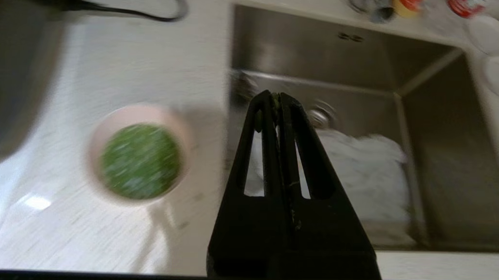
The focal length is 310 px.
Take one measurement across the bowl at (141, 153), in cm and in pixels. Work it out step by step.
Actual size ≈ 12.1 cm
Edge pixels: (88, 153), (192, 153)
Apparent size = 192 − 88 = 104 px
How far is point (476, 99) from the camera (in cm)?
59.9
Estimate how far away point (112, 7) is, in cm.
48.2
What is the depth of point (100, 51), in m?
0.46
